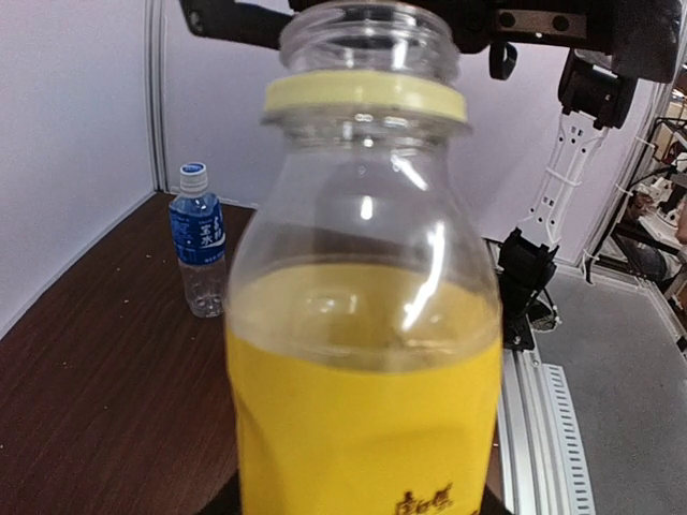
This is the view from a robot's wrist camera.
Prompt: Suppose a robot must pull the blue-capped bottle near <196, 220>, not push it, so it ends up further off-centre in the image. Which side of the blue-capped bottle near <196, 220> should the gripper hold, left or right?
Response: left

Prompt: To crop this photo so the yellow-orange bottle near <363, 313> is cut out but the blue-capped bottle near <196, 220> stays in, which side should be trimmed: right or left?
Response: right

